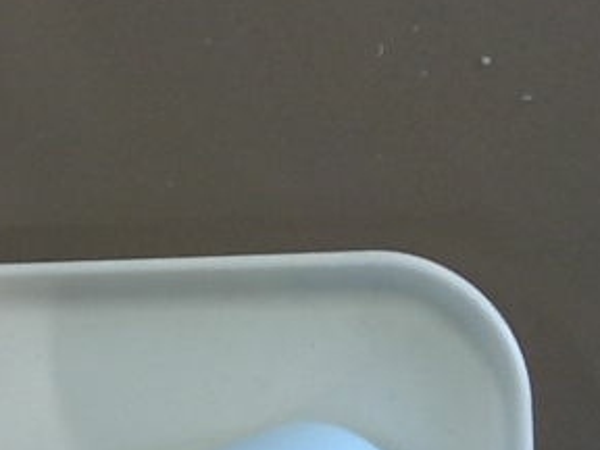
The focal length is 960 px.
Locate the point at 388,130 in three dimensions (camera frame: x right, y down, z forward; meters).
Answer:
(0.021, -0.023, 0.233)

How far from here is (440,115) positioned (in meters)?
0.229

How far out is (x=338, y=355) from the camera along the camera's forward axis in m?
0.238

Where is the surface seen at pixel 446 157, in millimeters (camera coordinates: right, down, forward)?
(35, -16, 229)

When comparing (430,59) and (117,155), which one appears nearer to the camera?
(430,59)

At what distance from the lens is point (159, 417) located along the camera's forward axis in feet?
0.827

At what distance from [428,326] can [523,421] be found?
0.104 feet

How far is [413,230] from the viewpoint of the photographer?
0.233 m

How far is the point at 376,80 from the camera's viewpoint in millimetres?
233

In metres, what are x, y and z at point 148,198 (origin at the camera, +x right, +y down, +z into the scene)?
(-0.039, -0.007, 0.250)

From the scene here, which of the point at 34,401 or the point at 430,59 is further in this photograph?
the point at 34,401

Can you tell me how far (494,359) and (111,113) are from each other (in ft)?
0.379

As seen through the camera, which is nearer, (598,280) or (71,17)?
(598,280)

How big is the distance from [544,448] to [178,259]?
0.100m

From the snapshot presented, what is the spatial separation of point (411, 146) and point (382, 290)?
35 millimetres

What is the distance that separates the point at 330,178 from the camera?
23.7 cm

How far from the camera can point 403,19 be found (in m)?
0.230

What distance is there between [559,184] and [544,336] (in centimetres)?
3.6

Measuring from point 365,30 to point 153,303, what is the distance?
88 mm

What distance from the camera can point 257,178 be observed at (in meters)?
0.242

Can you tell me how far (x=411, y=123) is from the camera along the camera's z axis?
0.231 m
